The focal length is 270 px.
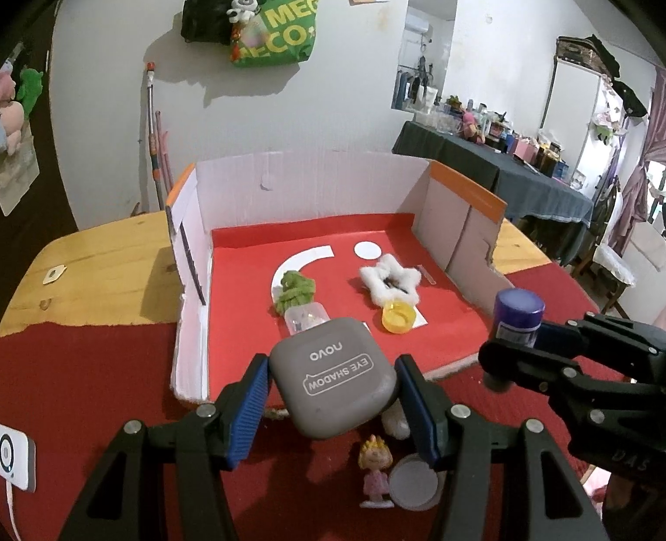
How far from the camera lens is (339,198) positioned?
30.7 centimetres

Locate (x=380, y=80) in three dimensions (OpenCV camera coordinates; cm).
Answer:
(22.7, -93.7, 105.5)

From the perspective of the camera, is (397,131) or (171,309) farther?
(397,131)

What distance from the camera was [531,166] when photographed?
0.942m

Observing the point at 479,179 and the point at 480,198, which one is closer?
the point at 480,198

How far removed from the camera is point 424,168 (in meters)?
0.304

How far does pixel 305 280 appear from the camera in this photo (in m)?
0.232

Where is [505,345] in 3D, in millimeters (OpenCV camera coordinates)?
(80, 33, 101)

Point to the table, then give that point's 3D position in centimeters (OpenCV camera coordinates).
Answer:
(105, 250), at (-34.1, -3.8, 29.2)

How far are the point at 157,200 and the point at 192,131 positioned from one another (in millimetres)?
398

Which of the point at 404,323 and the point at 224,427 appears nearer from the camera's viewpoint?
the point at 224,427

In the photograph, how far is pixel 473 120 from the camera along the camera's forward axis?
108.5cm

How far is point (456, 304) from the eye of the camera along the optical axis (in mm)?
252

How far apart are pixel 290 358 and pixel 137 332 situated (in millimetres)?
193

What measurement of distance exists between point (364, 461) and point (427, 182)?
1.023ft

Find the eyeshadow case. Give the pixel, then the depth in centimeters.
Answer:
(333, 378), 9.9 centimeters

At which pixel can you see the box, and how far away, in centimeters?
[315,186], 29.1 centimeters

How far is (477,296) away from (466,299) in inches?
0.62

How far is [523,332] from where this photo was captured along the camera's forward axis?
9.9cm

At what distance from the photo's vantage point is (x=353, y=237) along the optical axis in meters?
0.333
